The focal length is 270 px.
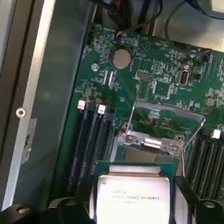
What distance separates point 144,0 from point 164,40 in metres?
0.054

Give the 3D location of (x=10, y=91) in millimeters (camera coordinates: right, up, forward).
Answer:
(-48, 10, 126)

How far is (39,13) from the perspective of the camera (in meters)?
0.124

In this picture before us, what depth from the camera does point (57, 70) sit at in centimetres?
20.1

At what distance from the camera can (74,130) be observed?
27.8 centimetres

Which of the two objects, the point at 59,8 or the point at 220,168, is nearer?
the point at 59,8

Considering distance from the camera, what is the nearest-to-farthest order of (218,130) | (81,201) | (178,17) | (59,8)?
(81,201), (59,8), (218,130), (178,17)

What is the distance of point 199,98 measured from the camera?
273mm

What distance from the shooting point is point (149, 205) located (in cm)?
13.6

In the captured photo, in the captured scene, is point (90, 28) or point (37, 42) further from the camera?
point (90, 28)

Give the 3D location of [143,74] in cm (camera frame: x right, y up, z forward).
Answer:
(3.2, 3.9, 27.3)

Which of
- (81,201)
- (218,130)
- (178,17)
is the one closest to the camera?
(81,201)

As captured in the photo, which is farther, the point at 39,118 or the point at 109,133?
the point at 109,133

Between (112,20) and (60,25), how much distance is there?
0.388ft

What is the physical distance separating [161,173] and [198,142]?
140mm

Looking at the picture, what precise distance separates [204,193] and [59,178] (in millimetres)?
151

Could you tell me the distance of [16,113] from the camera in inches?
5.05

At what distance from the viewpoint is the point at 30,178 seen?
0.202 m

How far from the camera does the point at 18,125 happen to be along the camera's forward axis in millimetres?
129

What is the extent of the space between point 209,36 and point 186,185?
201mm

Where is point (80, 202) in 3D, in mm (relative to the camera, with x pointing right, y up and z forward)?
(-13, -37, 108)

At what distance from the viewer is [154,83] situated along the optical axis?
0.897 ft

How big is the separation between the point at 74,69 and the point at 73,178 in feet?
0.372
